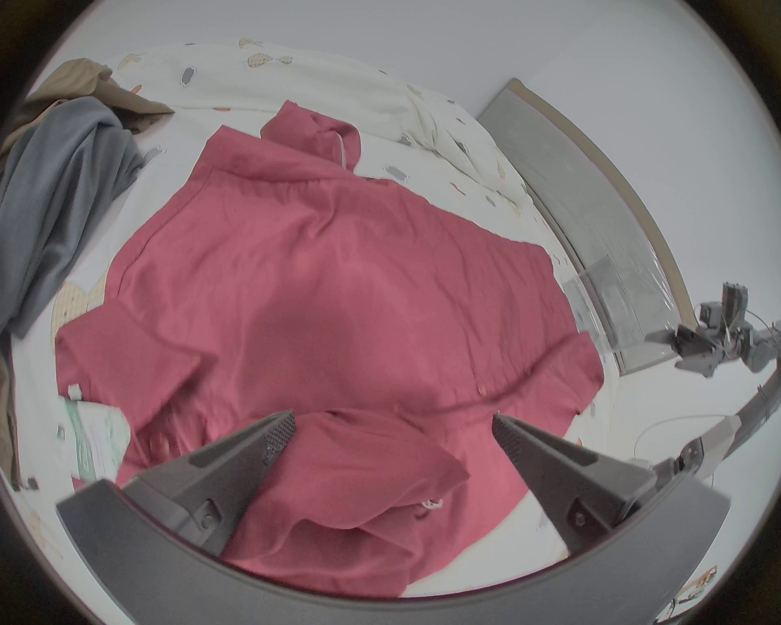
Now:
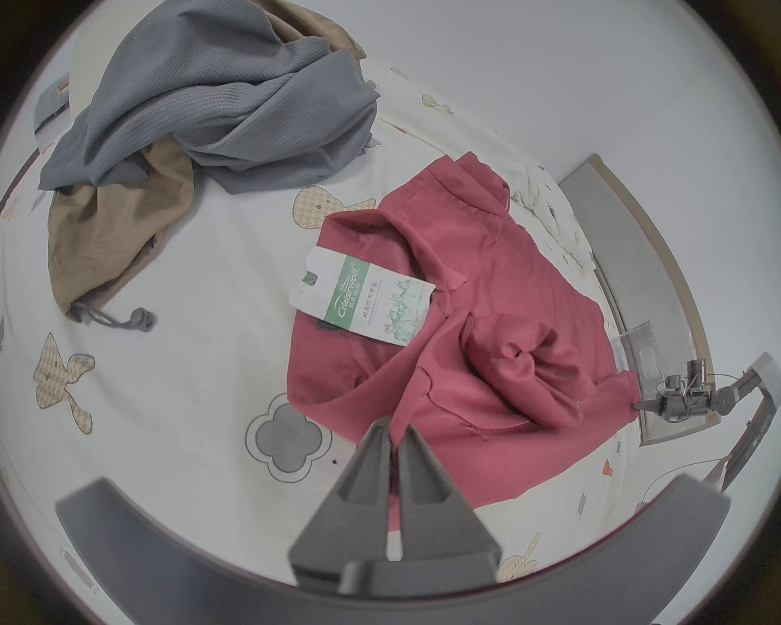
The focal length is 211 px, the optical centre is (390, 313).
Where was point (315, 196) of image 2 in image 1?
[64, 299]
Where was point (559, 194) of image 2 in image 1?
[474, 126]
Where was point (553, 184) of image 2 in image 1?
[467, 117]
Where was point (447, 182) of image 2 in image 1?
[229, 165]
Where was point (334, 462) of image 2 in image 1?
out of view
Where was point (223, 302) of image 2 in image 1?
out of view
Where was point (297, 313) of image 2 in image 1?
moved
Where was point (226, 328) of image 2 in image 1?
out of view
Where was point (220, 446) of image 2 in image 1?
out of view
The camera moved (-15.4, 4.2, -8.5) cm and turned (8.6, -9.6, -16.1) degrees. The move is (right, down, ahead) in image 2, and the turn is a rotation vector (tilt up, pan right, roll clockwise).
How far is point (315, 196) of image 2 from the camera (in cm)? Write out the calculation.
Same point in image 1: (64, 299)
Lens distortion: too large to triangulate
Depth by eye ~ 17.5 cm
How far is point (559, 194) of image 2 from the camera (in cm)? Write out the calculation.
Same point in image 1: (474, 126)
Lens distortion: too large to triangulate
Depth by eye ~ 67.6 cm
